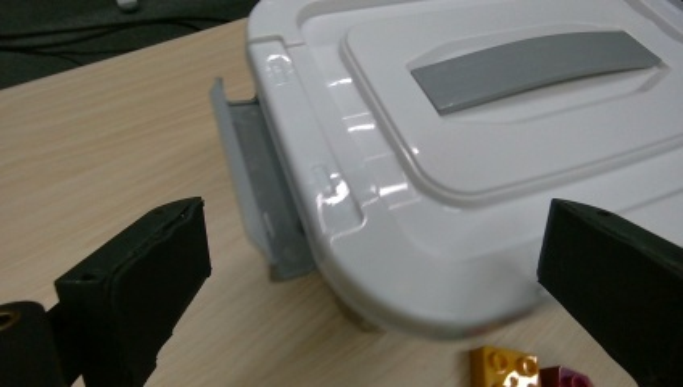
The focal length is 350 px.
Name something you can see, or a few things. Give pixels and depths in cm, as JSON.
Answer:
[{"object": "orange brick", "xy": [503, 365], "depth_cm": 19.3}]

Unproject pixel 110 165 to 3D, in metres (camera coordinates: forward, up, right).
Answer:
(0.261, 0.022, -0.174)

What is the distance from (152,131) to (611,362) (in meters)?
0.364

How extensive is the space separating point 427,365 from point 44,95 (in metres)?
0.363

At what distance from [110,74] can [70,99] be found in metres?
0.039

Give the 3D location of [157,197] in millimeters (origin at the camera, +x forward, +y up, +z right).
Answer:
(250, -3, -133)

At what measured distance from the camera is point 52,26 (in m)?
1.279

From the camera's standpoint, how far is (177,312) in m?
0.073

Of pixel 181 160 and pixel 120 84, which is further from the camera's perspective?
pixel 120 84

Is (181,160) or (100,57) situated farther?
(100,57)

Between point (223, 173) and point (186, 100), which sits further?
point (186, 100)

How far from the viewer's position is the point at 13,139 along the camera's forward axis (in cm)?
26.6

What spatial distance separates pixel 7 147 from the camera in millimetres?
262

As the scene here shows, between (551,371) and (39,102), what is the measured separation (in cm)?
41.8

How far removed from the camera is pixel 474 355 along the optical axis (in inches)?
8.17

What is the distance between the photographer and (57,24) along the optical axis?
128.5 cm

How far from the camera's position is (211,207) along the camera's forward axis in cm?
25.0

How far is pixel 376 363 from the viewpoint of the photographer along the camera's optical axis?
206mm
